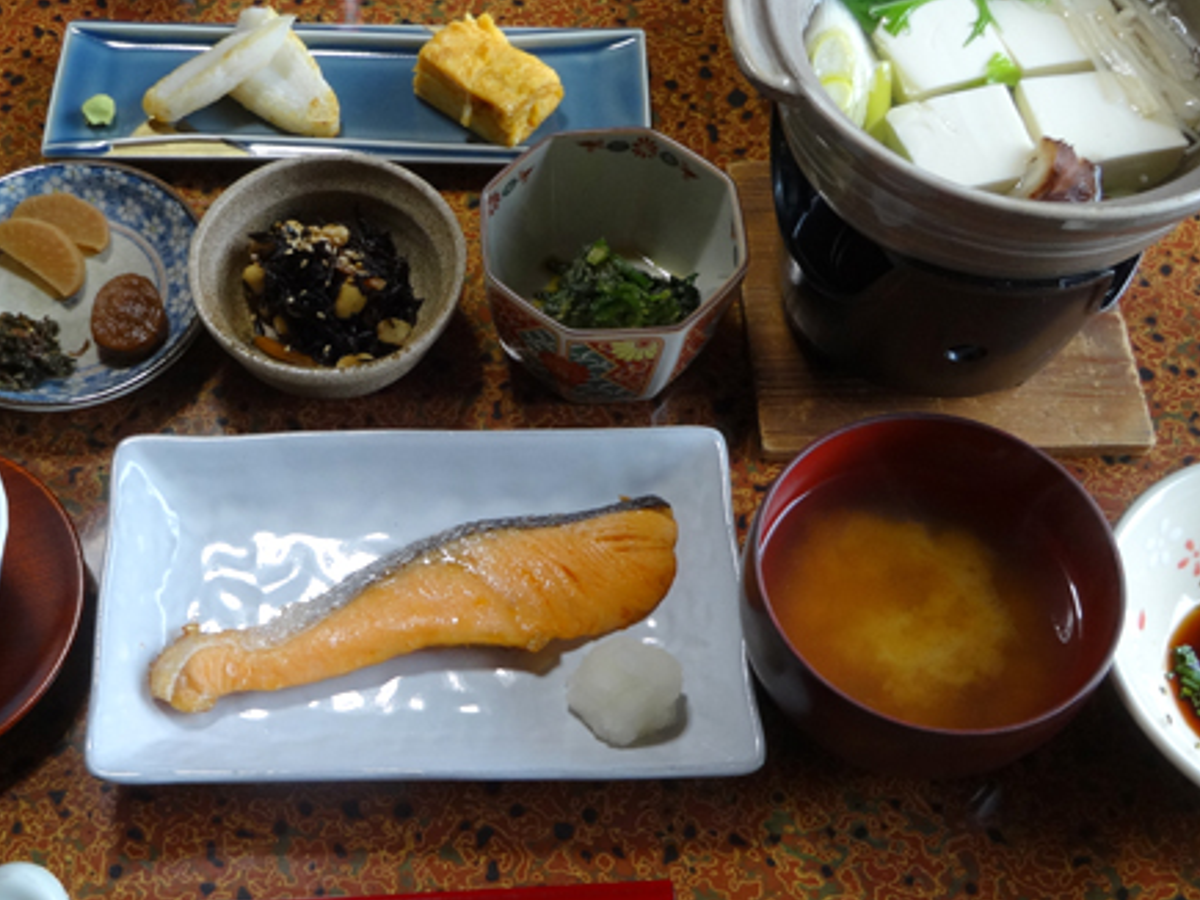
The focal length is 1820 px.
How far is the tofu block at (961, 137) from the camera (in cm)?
61.0
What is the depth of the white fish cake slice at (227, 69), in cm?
71.9
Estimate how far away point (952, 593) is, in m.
0.58
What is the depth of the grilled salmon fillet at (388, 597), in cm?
59.8
